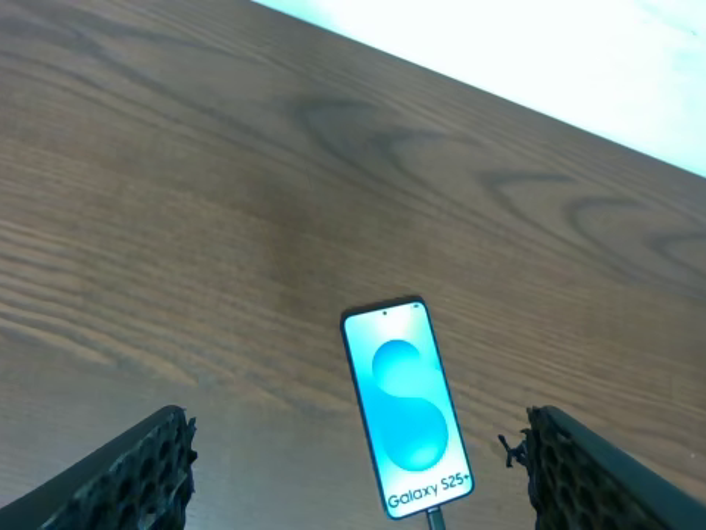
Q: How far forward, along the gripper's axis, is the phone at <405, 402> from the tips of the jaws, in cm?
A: 21.9 cm or so.
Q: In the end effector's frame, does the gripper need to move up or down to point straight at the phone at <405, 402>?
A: Move the gripper down.
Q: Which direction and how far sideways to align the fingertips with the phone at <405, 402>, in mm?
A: Estimate: 40 mm to the right.
